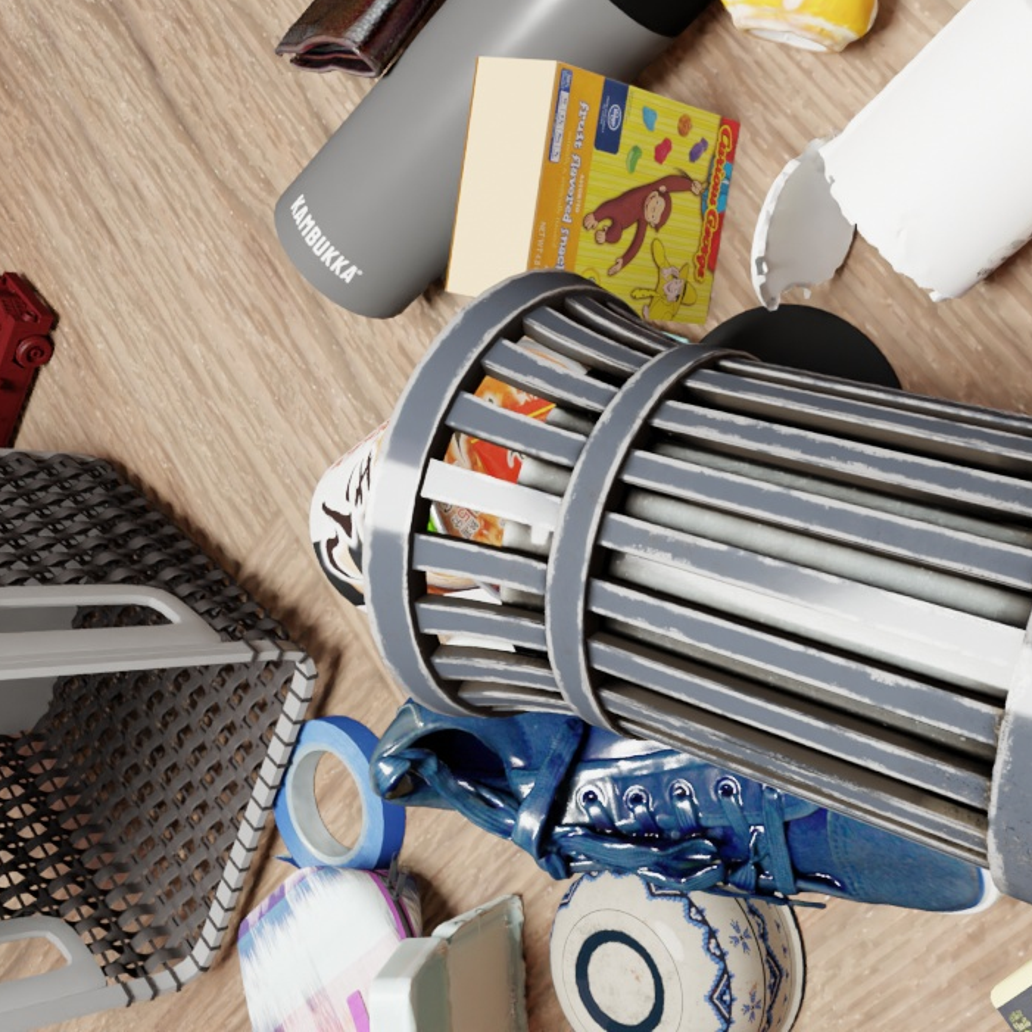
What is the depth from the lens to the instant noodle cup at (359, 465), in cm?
62.5
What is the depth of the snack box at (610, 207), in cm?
55.3
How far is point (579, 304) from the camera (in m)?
0.630
